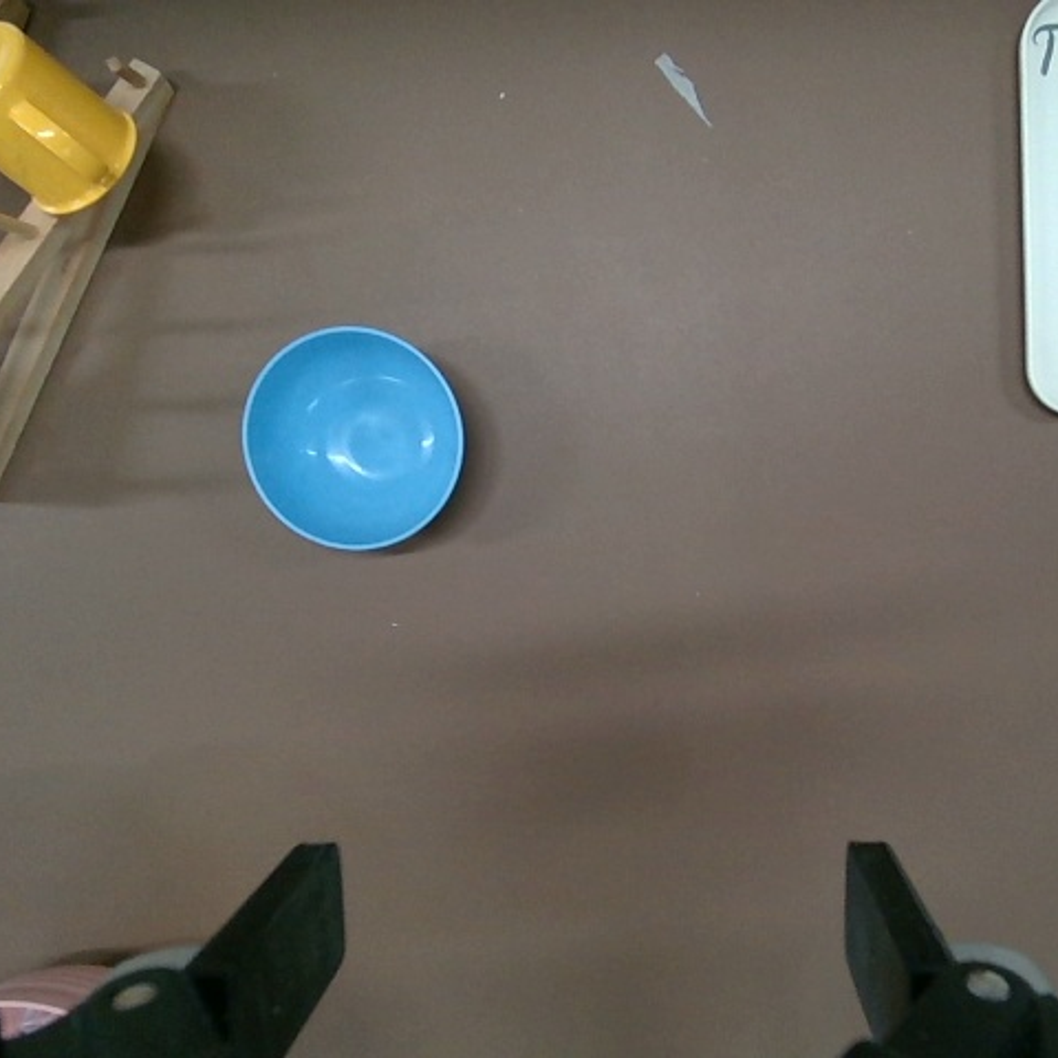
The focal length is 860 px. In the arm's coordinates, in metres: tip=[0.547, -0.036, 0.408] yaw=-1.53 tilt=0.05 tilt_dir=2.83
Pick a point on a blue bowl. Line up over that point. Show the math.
Blue bowl: pixel (351, 419)
Going straight down, the gripper lands at: (646, 548)
Gap right in the picture: about -0.188 m
Gap up in the picture: about 0.088 m
Picture right, in the arm's axes = (cos(yaw), sin(yaw)) = (cos(-1.53), sin(-1.53)) = (0.041, -0.999)
Picture up, in the arm's axes = (-sin(yaw), cos(yaw)) = (0.999, 0.041)
Move = gap right * picture right + gap up * picture up = -0.188 * (0.041, -0.999) + 0.088 * (0.999, 0.041) = (0.080, 0.191) m
New position = tip + move = (0.547, -0.036) + (0.080, 0.191) = (0.627, 0.155) m
Length of the move = sqrt(0.080^2 + 0.191^2) = 0.207 m
Already lined up (within 0.02 m)? 0.207 >= 0.02, so no
